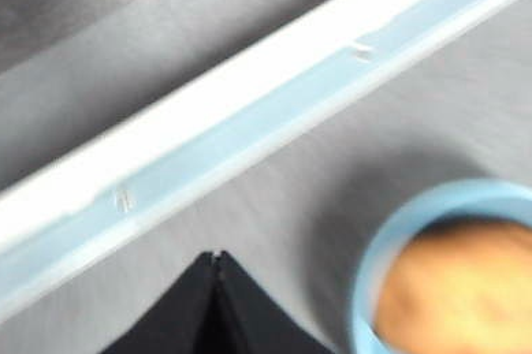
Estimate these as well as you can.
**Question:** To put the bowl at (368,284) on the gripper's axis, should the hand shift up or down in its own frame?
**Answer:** The gripper should go down.

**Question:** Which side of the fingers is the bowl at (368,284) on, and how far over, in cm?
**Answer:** 6.7 centimeters right, roughly.

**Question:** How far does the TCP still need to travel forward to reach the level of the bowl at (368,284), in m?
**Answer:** The bowl at (368,284) is 0.129 meters ahead.

